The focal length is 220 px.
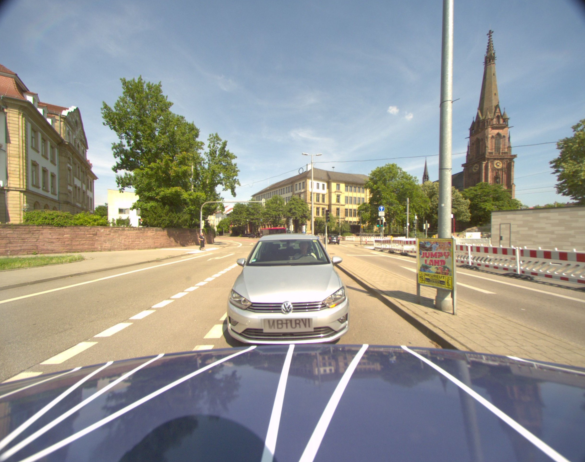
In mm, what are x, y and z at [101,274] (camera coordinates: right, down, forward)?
(-8925, 2025, 10163)

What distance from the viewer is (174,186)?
2617cm

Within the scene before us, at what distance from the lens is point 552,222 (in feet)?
35.9

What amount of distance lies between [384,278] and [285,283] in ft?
16.9

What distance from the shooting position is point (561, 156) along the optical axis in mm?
40305

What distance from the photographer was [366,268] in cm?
918

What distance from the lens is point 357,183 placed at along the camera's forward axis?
77.4 m

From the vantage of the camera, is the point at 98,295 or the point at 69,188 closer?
the point at 98,295

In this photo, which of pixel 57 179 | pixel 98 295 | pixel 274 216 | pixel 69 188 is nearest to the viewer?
pixel 98 295

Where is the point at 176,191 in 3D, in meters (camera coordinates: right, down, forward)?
(-12.27, -4.15, 23.16)

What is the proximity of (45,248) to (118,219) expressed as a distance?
193 feet

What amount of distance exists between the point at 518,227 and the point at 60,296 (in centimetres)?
2015

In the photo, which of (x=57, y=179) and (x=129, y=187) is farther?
(x=57, y=179)

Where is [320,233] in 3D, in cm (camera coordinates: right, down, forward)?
(896, 95, 6775)

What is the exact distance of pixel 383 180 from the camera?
60.4 metres

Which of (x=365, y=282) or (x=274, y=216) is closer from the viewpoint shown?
(x=365, y=282)

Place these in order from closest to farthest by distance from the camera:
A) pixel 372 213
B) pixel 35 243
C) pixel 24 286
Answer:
pixel 24 286 < pixel 35 243 < pixel 372 213

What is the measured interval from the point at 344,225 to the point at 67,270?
184 feet

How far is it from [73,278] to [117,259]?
650 cm

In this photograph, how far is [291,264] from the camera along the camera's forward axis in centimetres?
477

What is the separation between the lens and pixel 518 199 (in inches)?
2811

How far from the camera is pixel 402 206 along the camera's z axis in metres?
53.4

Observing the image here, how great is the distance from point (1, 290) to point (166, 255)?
1037 centimetres
